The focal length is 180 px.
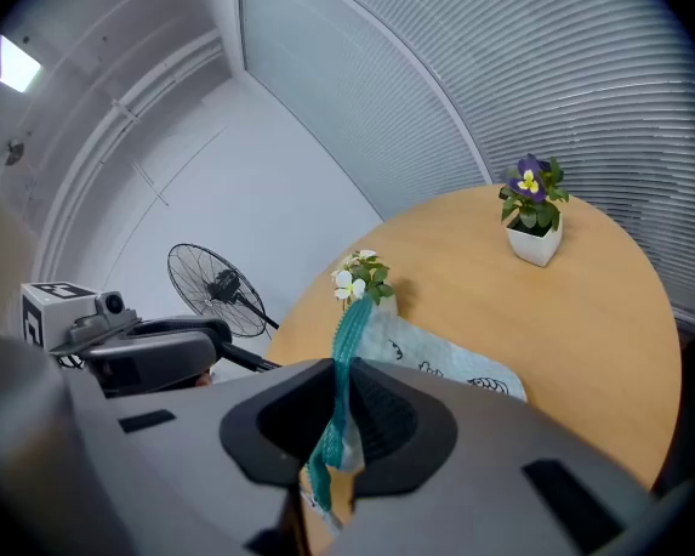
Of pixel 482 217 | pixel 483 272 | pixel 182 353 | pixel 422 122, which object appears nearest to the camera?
pixel 182 353

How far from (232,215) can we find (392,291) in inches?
62.67

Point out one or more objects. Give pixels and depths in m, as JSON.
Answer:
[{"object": "pen", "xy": [248, 356], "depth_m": 0.108}]

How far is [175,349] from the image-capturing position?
0.07 m

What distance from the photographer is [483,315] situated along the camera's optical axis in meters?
0.24

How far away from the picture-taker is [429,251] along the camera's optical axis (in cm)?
42.2

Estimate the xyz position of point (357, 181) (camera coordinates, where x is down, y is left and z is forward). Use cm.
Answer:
(-82.1, -8.8, 144.3)

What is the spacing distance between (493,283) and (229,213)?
5.742 feet

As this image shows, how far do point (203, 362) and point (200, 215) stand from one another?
180.5 centimetres

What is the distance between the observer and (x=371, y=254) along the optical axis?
33.1 cm

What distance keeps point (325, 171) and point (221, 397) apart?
1.69 meters

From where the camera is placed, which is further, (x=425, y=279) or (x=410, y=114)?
(x=410, y=114)

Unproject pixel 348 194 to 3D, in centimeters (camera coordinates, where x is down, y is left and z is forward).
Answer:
(-73.2, -1.5, 152.1)

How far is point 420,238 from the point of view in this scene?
0.49 meters

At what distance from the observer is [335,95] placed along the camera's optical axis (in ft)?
2.56

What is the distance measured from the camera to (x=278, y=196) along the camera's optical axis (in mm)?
1404

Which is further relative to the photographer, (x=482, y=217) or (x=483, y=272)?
(x=482, y=217)

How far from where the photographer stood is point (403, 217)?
65.7cm
